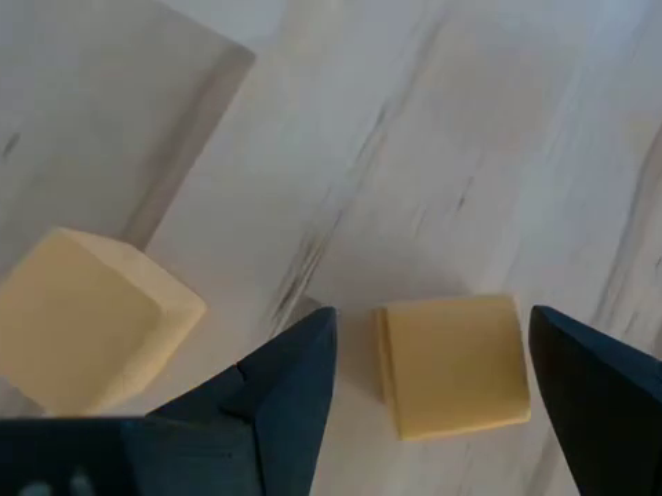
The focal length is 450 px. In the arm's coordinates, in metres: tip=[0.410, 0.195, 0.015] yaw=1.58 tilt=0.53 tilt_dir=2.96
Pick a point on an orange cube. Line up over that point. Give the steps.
Orange cube: at (453, 361)
Where the gripper would land: (439, 326)
Offset right in the image ≈ 0.002 m
Offset up in the image ≈ -0.008 m
Image right, in the arm's axes = (cos(yaw), sin(yaw)) = (cos(1.58), sin(1.58)) = (-0.009, 1.000)
Image up, in the arm's axes = (-sin(yaw), cos(yaw)) = (-1.000, -0.009)
Move = offset right × image right + offset up × image up = 0.002 × (-0.009, 1.000) + (-0.008) × (-1.000, -0.009) = (0.008, 0.002) m
New position = tip + move = (0.410, 0.195) + (0.008, 0.002) = (0.418, 0.197) m
Length of the move = √(0.008² + 0.002²) = 0.008 m
Already lined up (within 0.02 m)? 0.008 < 0.02, so yes
